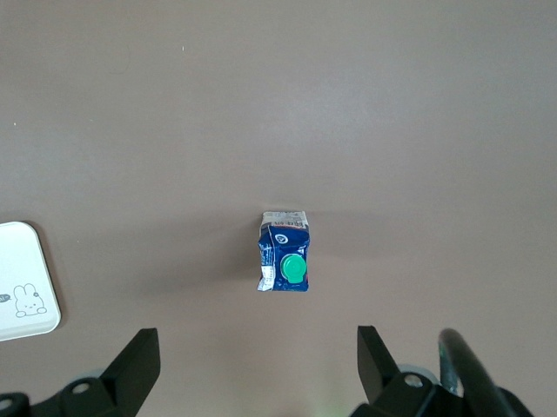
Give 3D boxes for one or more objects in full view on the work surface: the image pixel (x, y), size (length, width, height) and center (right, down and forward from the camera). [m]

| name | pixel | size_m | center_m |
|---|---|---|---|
| blue milk carton | [284, 241] | [0.075, 0.067, 0.206] | [0.010, 0.052, 0.516] |

